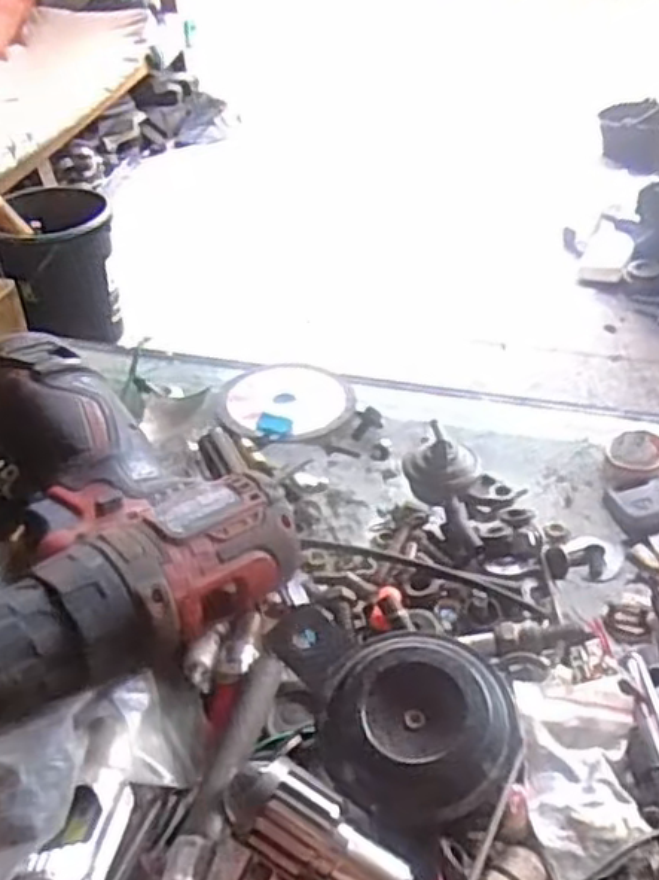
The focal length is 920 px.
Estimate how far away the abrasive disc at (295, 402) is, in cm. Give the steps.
Opposite edges: (217, 402), (356, 402)
Real size ~ 7.8 cm
Size in pixels = 356 - 217 = 139 px
Depth = focal length * real size / size in pixels = 920 * 7.8 / 139 = 51.6 cm
